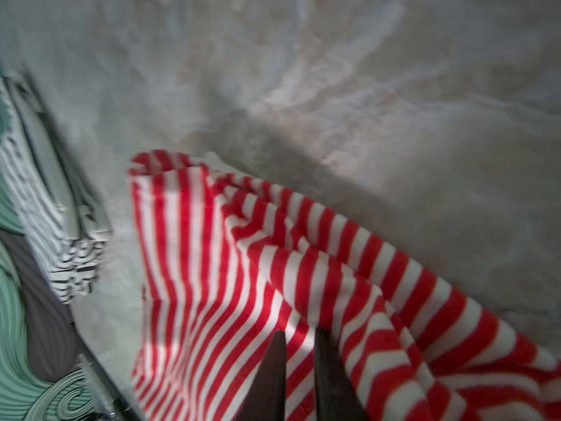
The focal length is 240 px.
Pixel (150, 111) or pixel (367, 376), which one's closer?
(A) pixel (150, 111)
(B) pixel (367, 376)
-> (B)
So how far is pixel (367, 376) from pixel (150, 111)?
(A) 14.6 inches
(B) 6.9 inches
-> (B)
Judging by depth only, is pixel (358, 111) nearer to the viewer than pixel (150, 15)?
(A) Yes
(B) No
-> (A)
How far away does pixel (525, 385) sit from the point where this was shot?
(A) 0.5 inches
(B) 1.2 inches
(C) 5.3 inches
(D) 2.5 inches
-> (D)
the depth at pixel (519, 77)?
(A) 2.2 inches
(B) 0.9 inches
(C) 3.5 inches
(D) 1.4 inches
-> (A)
